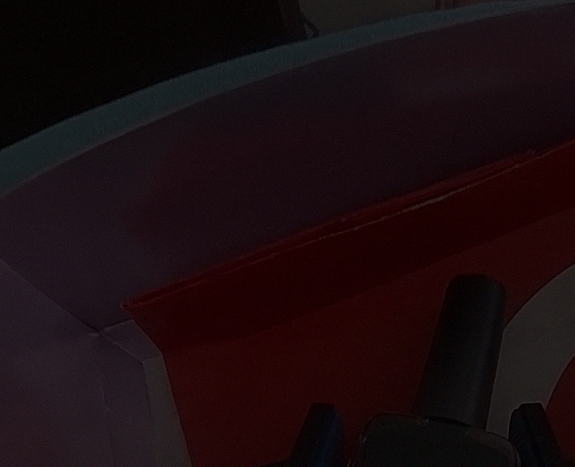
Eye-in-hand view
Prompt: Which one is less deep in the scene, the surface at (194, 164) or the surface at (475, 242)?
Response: The surface at (194, 164).

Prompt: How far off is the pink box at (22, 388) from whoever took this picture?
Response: Approximately 12.0 cm.

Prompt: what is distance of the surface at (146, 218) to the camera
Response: Approximately 12.9 cm.

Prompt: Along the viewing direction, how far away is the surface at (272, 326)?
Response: Approximately 14.8 cm.

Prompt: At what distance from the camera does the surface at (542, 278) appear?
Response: Approximately 13.5 cm.

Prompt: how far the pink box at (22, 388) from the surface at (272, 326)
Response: Approximately 7.0 cm.

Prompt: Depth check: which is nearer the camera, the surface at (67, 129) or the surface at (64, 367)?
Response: The surface at (64, 367).

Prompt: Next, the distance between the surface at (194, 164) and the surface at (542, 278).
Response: Approximately 9.5 cm.

